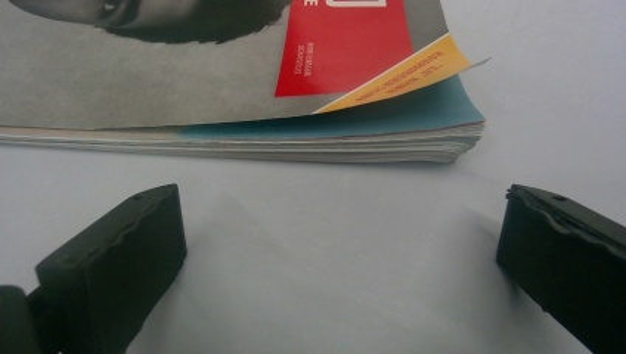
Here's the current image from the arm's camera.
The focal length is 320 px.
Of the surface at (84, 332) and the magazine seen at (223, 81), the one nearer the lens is the surface at (84, 332).
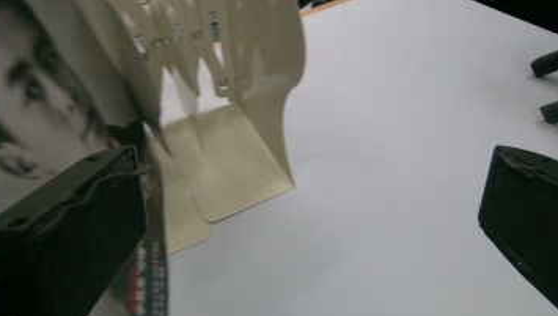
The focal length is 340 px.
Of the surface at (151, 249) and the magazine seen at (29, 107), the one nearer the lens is the magazine seen at (29, 107).
